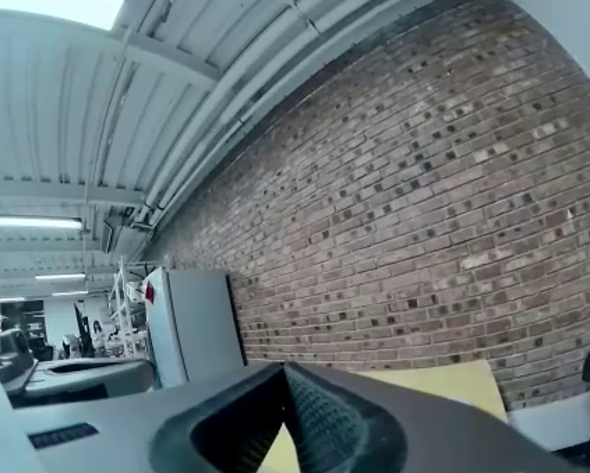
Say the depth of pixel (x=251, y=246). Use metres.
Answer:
The camera is separated from pixel (x=251, y=246) by 1.606 m.
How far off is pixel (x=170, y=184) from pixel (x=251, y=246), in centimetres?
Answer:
The actual distance between pixel (x=251, y=246) and pixel (x=170, y=184) is close to 125.9 cm.
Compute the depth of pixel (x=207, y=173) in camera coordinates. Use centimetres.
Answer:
The depth of pixel (x=207, y=173) is 213.0 cm.
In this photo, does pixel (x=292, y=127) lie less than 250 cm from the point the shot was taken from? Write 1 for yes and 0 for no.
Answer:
1
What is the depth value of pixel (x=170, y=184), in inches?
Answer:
The distance from the camera to pixel (x=170, y=184) is 80.2 in.
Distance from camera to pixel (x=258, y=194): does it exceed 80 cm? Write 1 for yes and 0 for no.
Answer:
1
